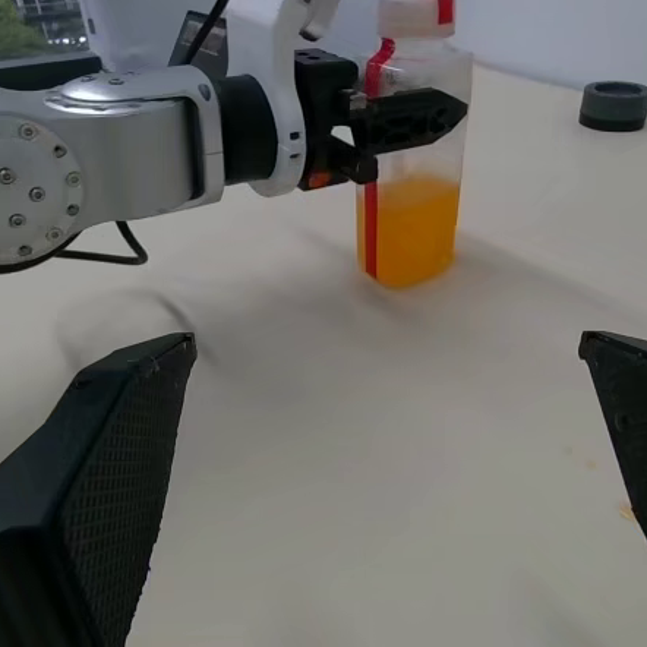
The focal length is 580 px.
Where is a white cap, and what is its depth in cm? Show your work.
Pixel: (412, 13)
Opposite edges: (379, 13), (454, 13)
Size in pixels = 454 − 379 = 75 px
Real size ≈ 3.9 cm
Depth = focal length × real size / size in pixels = 580 × 3.9 / 75 = 30.2 cm
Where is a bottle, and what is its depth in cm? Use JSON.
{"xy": [407, 211], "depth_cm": 33.4}
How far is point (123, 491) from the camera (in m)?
0.071
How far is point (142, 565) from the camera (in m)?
0.076
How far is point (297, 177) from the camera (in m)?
0.284
